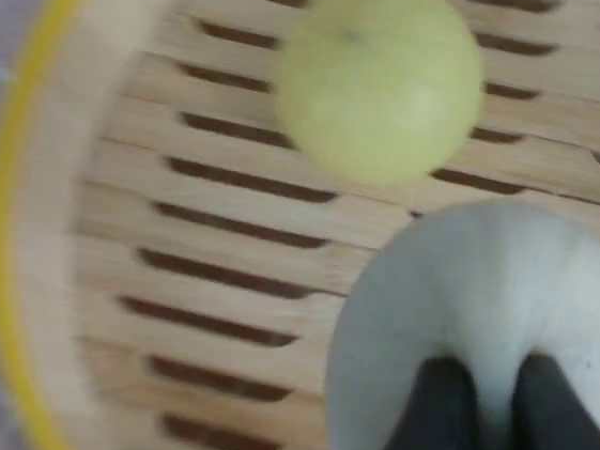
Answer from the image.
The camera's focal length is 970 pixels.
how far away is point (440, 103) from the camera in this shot Around 23.8 cm.
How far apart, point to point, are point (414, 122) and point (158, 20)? Around 8.6 cm.
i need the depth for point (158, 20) I'd say 28.0 cm.
